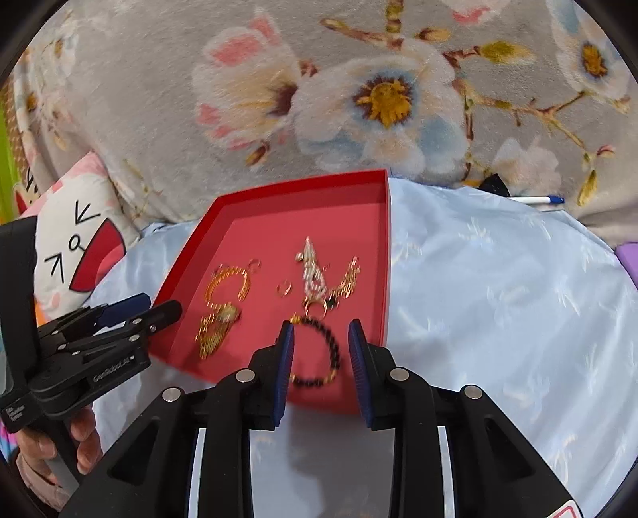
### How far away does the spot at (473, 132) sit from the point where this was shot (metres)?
0.229 m

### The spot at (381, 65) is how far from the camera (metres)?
0.192 m

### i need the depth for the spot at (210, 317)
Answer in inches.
10.1 in

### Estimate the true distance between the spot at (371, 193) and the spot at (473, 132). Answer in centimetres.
16.2 cm

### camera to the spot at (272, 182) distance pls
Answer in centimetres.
37.4 cm

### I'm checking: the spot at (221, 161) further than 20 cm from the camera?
yes

